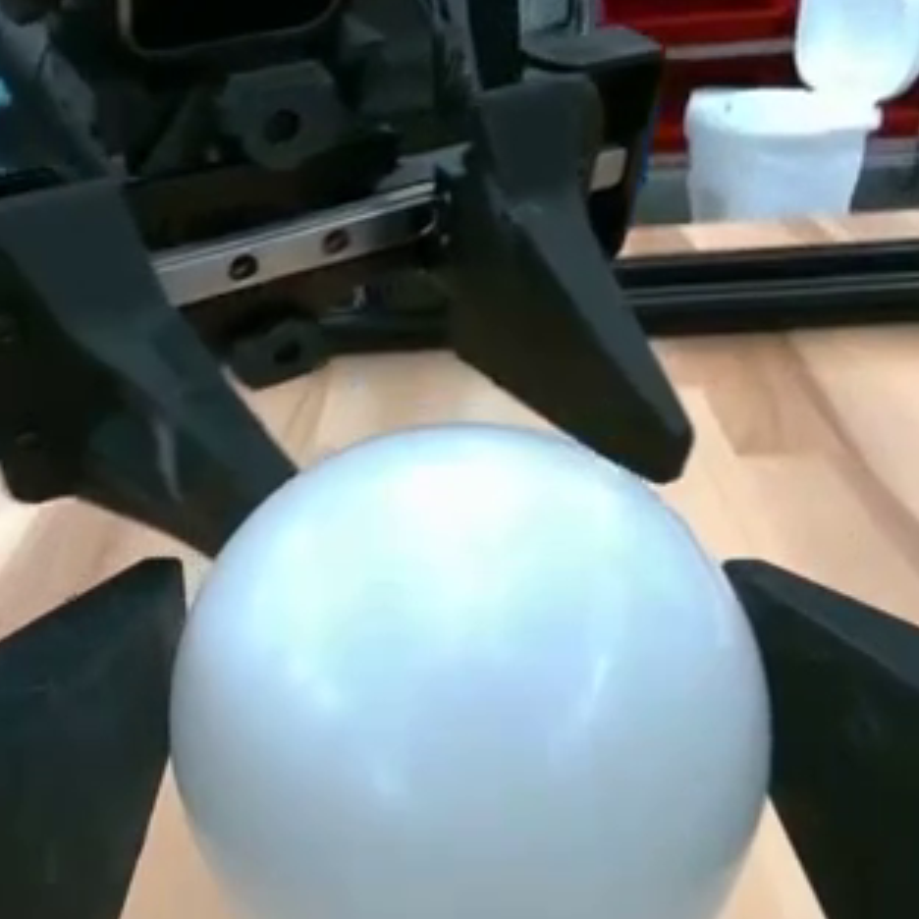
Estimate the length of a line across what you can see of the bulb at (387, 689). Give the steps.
True size ≈ 5.5 cm
Opposite edges: (175, 689), (764, 689)
Apparent size = 764 - 175 = 589 px
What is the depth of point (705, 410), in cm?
40.5
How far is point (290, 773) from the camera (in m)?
0.08
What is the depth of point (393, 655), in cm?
8.3
